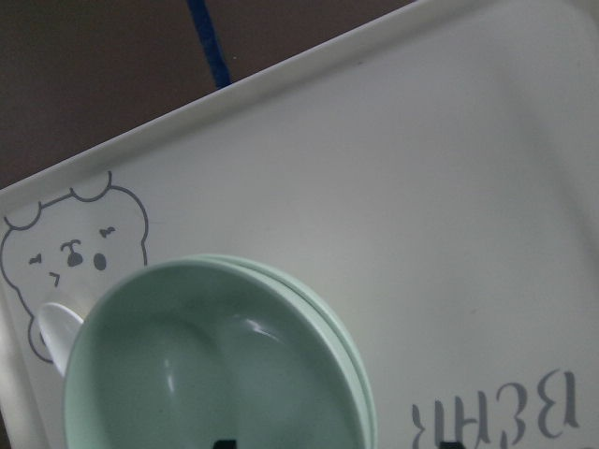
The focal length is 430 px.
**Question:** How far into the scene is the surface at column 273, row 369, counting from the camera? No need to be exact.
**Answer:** I'd say 8 inches.

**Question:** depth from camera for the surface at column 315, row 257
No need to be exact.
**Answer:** 9 inches or so.

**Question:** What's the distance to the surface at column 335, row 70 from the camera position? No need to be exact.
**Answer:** The surface at column 335, row 70 sits about 9 inches away.

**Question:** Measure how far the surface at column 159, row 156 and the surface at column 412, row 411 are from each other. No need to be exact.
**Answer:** I'd say 8 inches.

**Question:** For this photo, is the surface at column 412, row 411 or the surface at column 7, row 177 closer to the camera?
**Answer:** Going with the surface at column 412, row 411.

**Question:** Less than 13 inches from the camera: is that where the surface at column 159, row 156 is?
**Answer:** Yes

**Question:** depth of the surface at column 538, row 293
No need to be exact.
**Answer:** 8 inches from the camera.

